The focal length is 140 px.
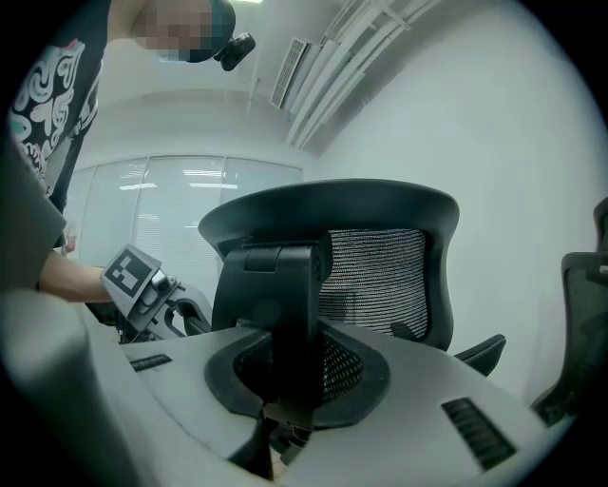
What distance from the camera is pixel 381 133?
3.353 feet

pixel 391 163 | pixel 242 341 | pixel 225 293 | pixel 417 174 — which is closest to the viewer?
pixel 242 341

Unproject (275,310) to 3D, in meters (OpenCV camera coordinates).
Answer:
(-0.017, 0.040, 0.079)

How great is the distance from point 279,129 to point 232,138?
735mm

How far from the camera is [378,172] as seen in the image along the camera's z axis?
3.626 ft

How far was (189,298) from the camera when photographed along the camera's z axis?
0.19 meters

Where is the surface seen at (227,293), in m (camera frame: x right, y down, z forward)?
(-0.052, 0.035, 0.089)

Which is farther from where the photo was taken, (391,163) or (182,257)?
(182,257)

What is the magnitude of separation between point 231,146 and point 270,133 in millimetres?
613

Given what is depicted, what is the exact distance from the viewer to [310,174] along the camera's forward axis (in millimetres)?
2028

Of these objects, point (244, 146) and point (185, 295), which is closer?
point (185, 295)

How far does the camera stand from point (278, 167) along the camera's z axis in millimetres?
1845

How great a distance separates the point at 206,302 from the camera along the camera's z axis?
20.6 cm

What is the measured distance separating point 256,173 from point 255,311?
1.97 meters

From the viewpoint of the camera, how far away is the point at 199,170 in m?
1.41

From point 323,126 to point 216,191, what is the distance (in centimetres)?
191.7

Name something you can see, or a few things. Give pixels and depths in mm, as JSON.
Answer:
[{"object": "black upright bracket", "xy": [275, 305], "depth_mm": 80}]

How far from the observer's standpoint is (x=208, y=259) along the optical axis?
1.42 meters
